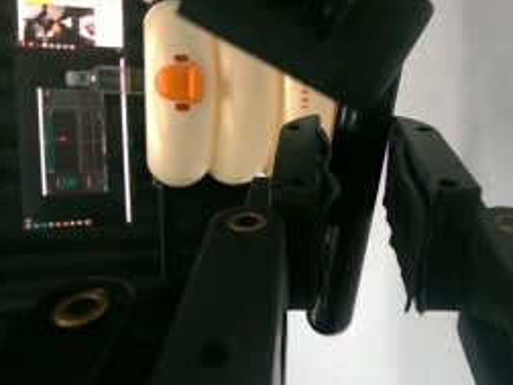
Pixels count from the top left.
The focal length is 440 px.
Planning a pinch grasp: is the small orange beak-shaped knob located at <182, 76> narrower than the 1 cm finger gap? Return a boolean.
False
